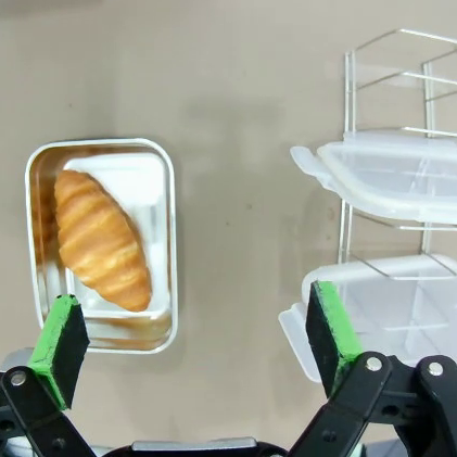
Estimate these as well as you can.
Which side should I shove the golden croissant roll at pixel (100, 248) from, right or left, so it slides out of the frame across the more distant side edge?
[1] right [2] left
[2] left
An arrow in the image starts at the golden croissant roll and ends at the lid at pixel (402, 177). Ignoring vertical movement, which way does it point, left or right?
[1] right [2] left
[1] right
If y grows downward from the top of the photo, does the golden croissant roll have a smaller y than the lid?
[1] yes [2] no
[2] no
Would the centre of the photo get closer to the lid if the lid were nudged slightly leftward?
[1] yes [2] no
[1] yes
